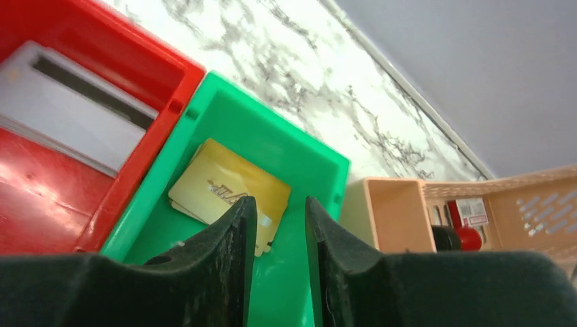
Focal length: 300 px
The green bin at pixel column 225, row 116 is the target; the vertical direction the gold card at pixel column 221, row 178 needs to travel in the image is up.
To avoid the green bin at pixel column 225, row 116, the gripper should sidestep right.
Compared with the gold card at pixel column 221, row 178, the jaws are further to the right in the image.
